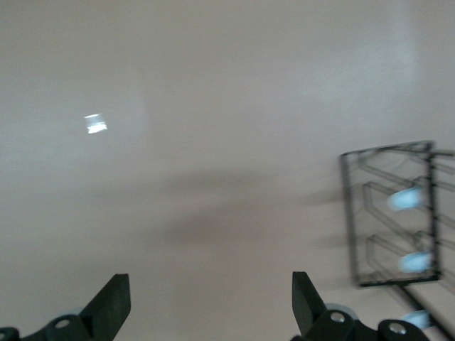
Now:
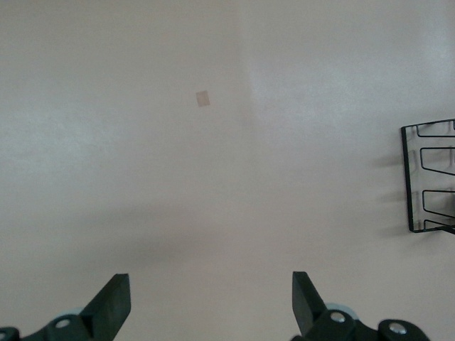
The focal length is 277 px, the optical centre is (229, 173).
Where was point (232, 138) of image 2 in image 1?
[130, 169]
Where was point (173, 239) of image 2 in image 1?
[75, 281]
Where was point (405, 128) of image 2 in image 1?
[346, 155]
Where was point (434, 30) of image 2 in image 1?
[383, 24]
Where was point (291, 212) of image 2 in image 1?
[204, 256]
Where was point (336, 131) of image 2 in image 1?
[256, 160]
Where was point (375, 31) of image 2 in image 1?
[304, 29]
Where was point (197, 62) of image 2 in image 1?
[85, 80]
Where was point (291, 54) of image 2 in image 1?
[195, 65]
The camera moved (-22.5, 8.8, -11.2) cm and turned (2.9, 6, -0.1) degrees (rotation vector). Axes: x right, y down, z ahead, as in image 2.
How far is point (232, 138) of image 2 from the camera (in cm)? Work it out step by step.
In image 1: (130, 169)
Lens distortion: small
Without the rotation = (130, 169) rotated by (-2.9, -6, 0.1) degrees = (96, 183)
Disparity in x = 96 − 232 = -136 px
Pixels from centre = 96 − 229 = -133 px
Depth = (focal length × move right − pixels from centre × move ahead) ÷ disparity = (277 × (-22.5) − (-133) × (-11.2)) ÷ (-136) = (-6232.5 − 1489.6) ÷ (-136) = -7722.1 ÷ (-136) = 56.8 cm
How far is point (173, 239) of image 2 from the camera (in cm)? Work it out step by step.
In image 1: (75, 281)
Lens distortion: small
Without the rotation = (75, 281) rotated by (-2.9, -6, 0.1) degrees = (30, 305)
Disparity in x = 30 − 173 = -143 px
Pixels from centre = 30 − 229 = -199 px
Depth = (focal length × move right − pixels from centre × move ahead) ÷ disparity = (277 × (-22.5) − (-199) × (-11.2)) ÷ (-143) = (-6232.5 − 2228.8) ÷ (-143) = -8461.3 ÷ (-143) = 59.2 cm
